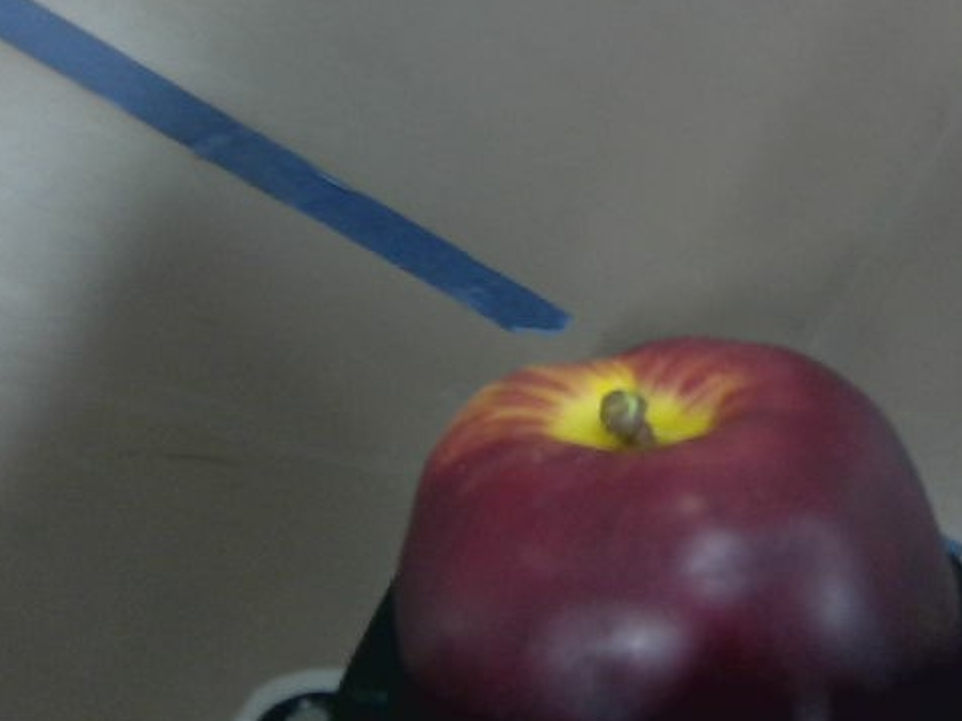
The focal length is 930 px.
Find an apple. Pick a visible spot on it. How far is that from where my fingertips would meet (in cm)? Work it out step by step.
Where the fingertips would meet: at (674, 588), depth ≈ 16.0 cm
Apple: at (673, 533), depth ≈ 13.3 cm
Ahead = object depth - fingertip depth = 13.3 - 16.0 = -2.7 cm
Right of the fingertips ≈ -0.2 cm
Down from the fingertips ≈ -1.8 cm
Distance = √(ahead² + right² + down²) = √((-2.7)² + (-0.2)² + (-1.8)²) = 3.3 cm
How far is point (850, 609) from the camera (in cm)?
13.2
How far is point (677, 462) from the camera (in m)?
0.143
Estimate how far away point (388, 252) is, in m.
0.199
